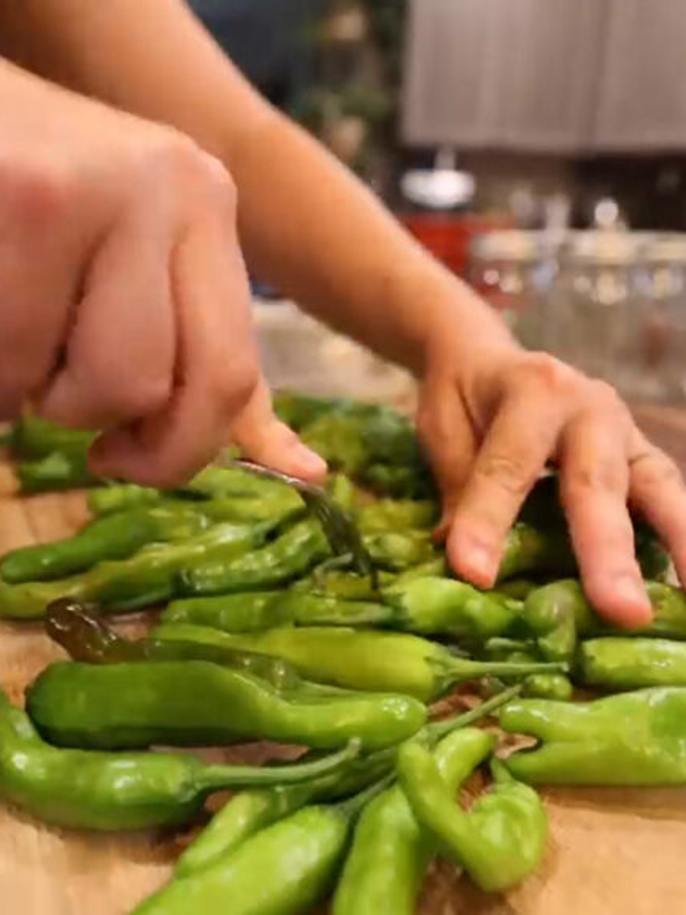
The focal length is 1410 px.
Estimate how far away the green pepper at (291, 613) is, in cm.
39.1
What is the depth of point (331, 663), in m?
0.35
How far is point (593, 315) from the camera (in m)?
0.84
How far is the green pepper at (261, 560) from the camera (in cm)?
41.8
